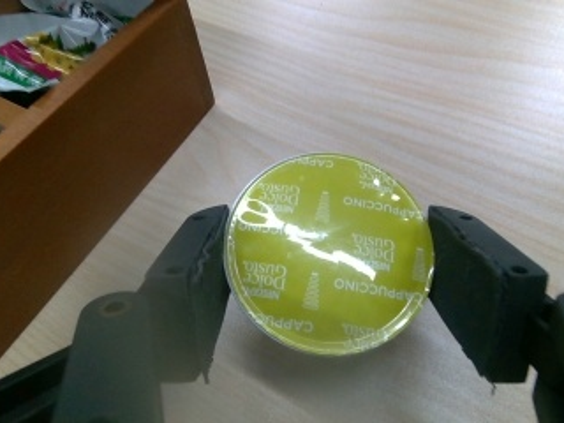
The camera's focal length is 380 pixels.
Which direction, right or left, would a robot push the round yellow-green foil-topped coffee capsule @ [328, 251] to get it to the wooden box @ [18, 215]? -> Left
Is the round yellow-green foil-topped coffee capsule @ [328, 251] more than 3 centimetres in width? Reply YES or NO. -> YES
